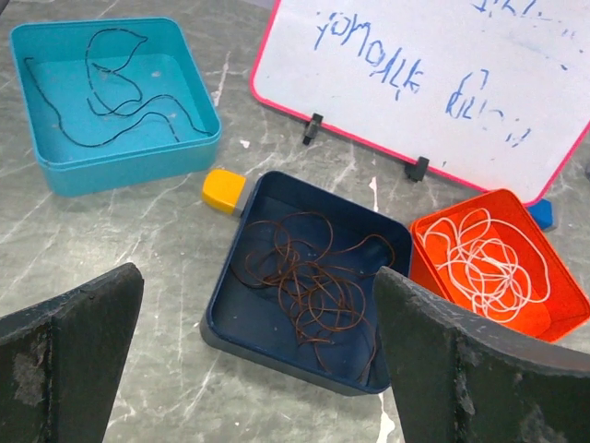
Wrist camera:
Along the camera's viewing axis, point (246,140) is 19.7 inches out.
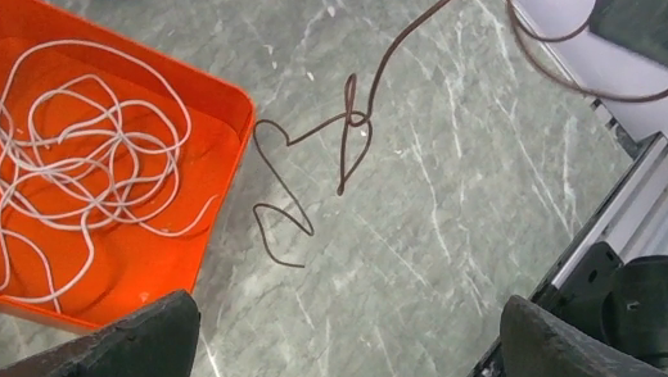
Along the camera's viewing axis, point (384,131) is 19.6 inches out.
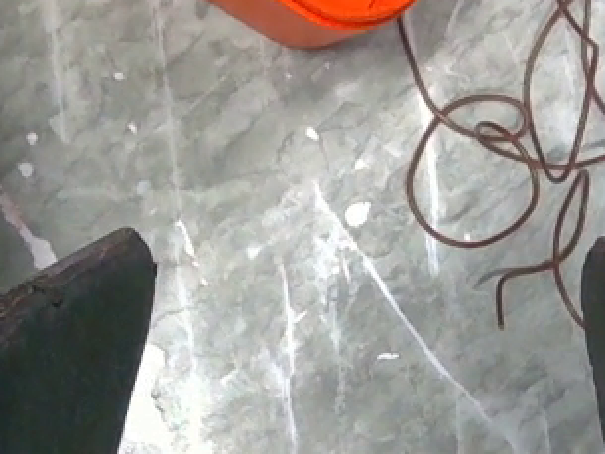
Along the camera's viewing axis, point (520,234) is 11.0 inches out.
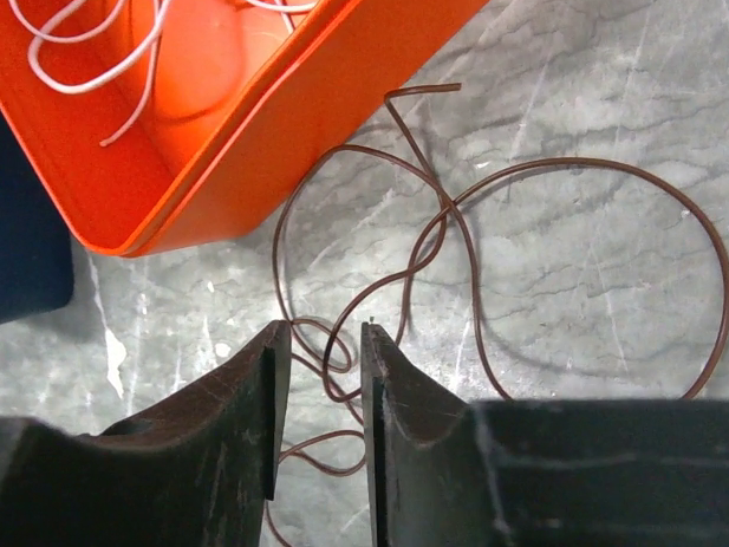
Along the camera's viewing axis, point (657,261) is 5.5 inches out.
